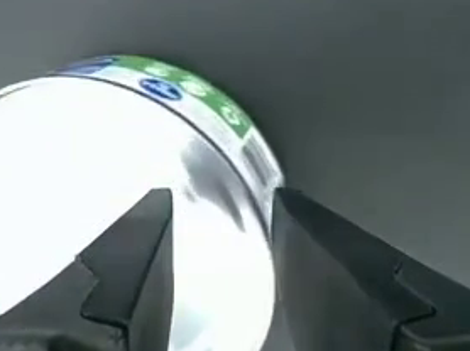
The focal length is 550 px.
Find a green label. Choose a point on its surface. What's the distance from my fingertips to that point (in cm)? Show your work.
Where the fingertips would meet: at (216, 219), depth ~ 11.0 cm
Green label: at (154, 68), depth ~ 12.6 cm
Ahead = object depth - fingertip depth = 12.6 - 11.0 = 1.6 cm
Right of the fingertips ~ -1.3 cm
Down from the fingertips ~ -3.2 cm
Straight-line distance = sqrt(ahead**2 + right**2 + down**2) = sqrt(1.6**2 + (-1.3)**2 + (-3.2)**2) = 3.8 cm
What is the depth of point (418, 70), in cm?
12.1
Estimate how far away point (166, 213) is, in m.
0.092
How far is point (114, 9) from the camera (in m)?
0.139
